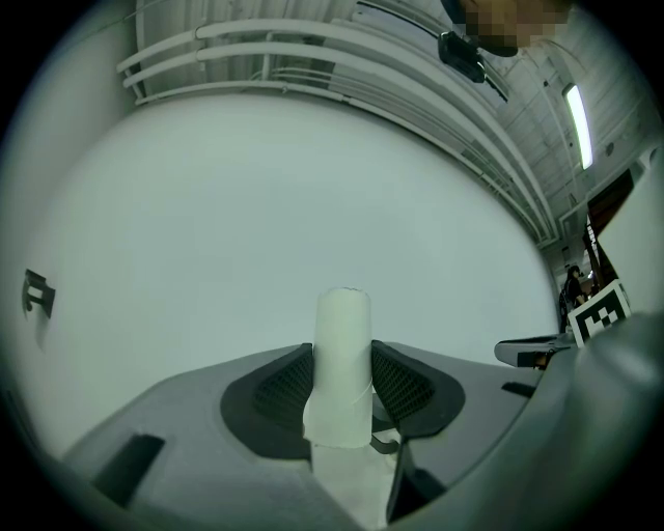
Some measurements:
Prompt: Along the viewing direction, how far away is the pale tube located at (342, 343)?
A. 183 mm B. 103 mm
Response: B

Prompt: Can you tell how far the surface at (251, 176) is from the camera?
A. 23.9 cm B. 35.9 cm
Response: B

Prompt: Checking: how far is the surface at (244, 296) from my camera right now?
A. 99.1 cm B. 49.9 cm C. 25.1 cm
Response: C

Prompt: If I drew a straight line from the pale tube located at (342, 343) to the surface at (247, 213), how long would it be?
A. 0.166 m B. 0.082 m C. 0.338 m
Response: C

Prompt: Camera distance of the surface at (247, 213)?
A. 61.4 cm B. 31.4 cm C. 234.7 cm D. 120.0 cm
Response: B

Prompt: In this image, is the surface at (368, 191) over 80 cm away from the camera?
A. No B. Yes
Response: A

